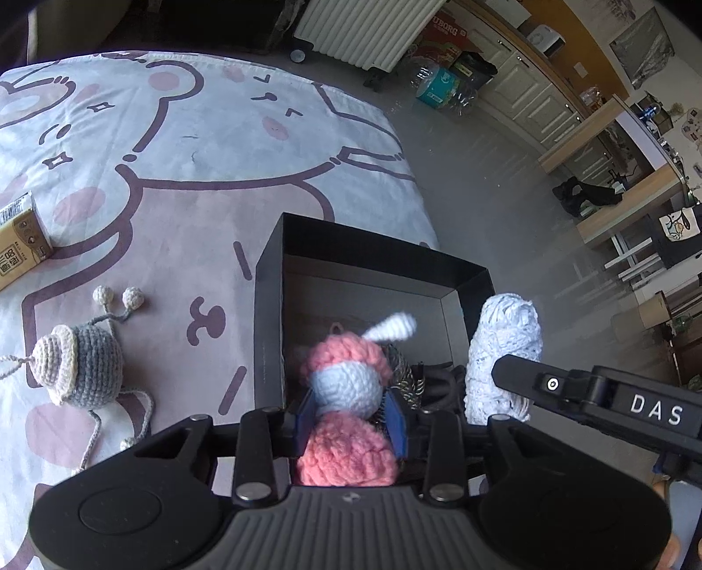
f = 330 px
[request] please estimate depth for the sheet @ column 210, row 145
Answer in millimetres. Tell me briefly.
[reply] Roughly 274mm.
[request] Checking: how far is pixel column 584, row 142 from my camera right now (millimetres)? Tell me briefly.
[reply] Roughly 1315mm from the viewpoint.
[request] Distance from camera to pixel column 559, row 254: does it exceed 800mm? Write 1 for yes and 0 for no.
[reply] 1
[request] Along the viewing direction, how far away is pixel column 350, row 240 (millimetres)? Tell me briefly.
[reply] Roughly 228mm.
